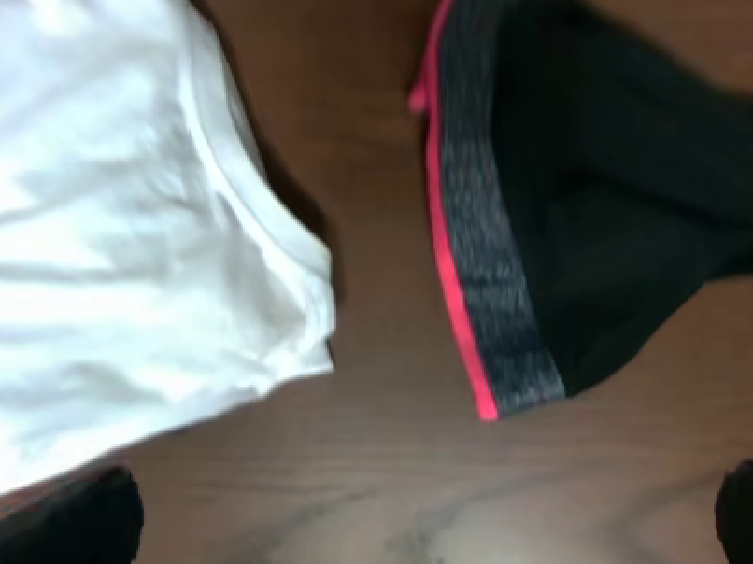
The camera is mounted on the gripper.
Say someone nudges the white garment located at (81, 292) straight toward the middle of the picture. Would it slide left or right?
A. right
B. left
Answer:
A
The black garment located at (638, 183) would fall on which page of a book spread, left or right, if the image is printed as-is?
A. left
B. right
Answer:
B
